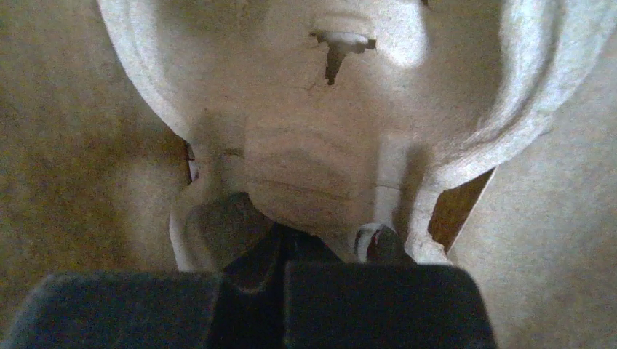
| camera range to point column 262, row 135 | 9 centimeters |
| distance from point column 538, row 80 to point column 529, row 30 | 1 centimeter |
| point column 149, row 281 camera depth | 3 centimeters |
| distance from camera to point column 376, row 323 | 3 centimeters |
